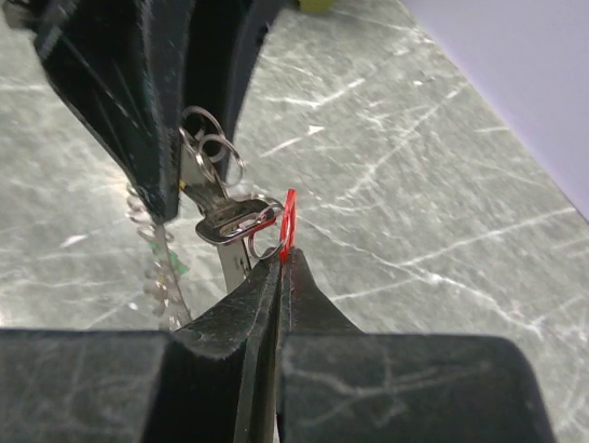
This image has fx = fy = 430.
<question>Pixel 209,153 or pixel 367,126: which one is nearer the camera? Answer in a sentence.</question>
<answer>The closer one is pixel 209,153.</answer>
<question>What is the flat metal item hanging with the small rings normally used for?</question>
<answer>Opening and closing locks</answer>
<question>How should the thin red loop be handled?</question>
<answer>Pinch it gently and avoid tugging hard, so it doesn't snap or slip free.</answer>
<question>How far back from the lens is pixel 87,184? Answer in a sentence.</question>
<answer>I'd estimate 435 millimeters.</answer>
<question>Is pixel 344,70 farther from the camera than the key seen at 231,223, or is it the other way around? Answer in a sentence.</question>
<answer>My answer is pixel 344,70.</answer>
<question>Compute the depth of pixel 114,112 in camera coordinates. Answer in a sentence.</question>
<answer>That's 169 millimeters.</answer>
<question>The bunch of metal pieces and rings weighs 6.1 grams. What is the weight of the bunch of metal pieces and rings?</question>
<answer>6.1 grams</answer>
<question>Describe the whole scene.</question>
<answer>Two dark grippers, one reaching in from the upper left and one at the bottom, meet around some metal keys with small rings and a thin red loop. A strand of clear bead-like pieces hangs nearby. Behind them is a grey surface with pale marble-like veins, and a plain pale lavender area fills the upper right corner.</answer>
